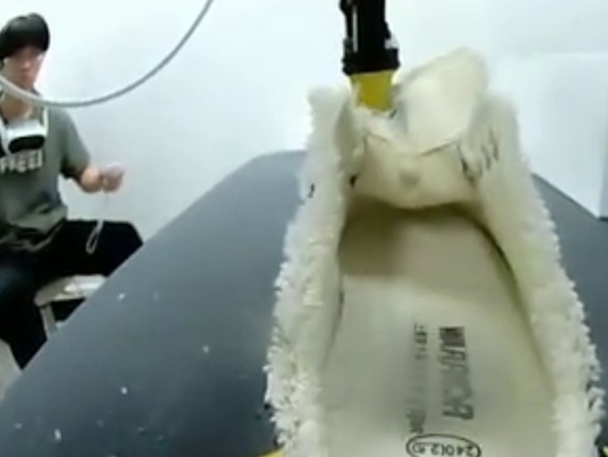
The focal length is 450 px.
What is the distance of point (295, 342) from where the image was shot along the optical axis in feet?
0.304

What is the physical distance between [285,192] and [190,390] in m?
0.307

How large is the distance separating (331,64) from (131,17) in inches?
32.06

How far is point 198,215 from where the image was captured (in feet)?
1.399

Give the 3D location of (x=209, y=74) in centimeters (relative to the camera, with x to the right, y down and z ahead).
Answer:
(-37.0, -54.9, 152.9)

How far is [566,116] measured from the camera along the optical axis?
0.371 m

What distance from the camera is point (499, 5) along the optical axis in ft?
4.253

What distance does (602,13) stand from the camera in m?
1.198

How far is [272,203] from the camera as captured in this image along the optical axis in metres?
0.430

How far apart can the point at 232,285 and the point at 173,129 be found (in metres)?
1.487

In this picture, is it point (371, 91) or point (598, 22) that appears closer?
point (371, 91)

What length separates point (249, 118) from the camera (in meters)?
1.558

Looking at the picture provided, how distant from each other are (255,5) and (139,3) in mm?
471

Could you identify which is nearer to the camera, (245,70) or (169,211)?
(245,70)

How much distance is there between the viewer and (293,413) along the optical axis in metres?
0.081

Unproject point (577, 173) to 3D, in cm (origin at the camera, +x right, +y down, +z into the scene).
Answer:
(24.5, -5.9, 35.3)

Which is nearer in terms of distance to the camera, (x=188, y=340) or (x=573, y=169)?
(x=188, y=340)

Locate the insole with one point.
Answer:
(430,373)
